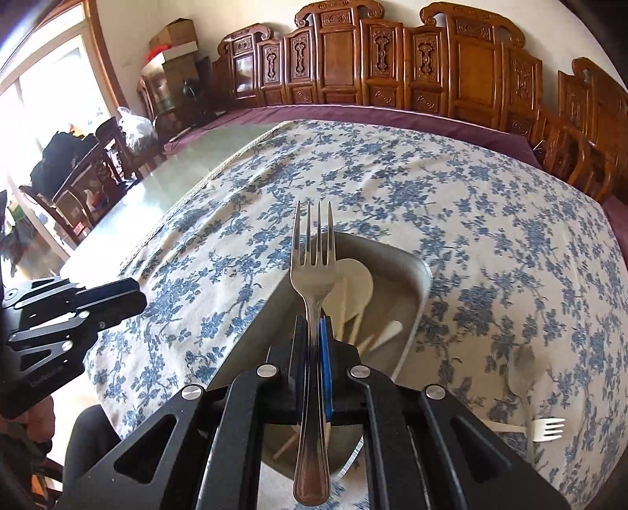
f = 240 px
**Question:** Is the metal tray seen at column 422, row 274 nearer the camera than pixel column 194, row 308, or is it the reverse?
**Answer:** The metal tray seen at column 422, row 274.

